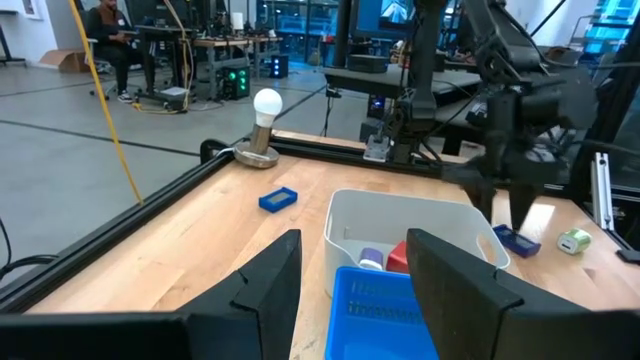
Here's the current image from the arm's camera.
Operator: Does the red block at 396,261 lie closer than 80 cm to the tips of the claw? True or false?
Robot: true
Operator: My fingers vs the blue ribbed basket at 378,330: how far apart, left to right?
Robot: To be in line with the blue ribbed basket at 378,330, the fingertips should slide 4.7 cm right.
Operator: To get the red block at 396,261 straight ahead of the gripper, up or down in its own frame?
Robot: In gripper coordinates, the vertical direction toward the red block at 396,261 is down.
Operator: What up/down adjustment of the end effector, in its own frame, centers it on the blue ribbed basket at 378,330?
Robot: From the hand camera's perspective, the blue ribbed basket at 378,330 is offset from the gripper centerline by 20.0 cm down.
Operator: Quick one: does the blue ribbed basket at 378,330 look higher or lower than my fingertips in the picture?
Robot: In the picture, the blue ribbed basket at 378,330 appears lower than the fingertips.
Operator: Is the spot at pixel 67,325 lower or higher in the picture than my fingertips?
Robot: In the picture, the spot at pixel 67,325 appears lower than the fingertips.
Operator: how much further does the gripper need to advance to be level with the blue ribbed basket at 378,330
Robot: Along the tool axis, the blue ribbed basket at 378,330 sits beyond the tool tip by 16.5 cm.
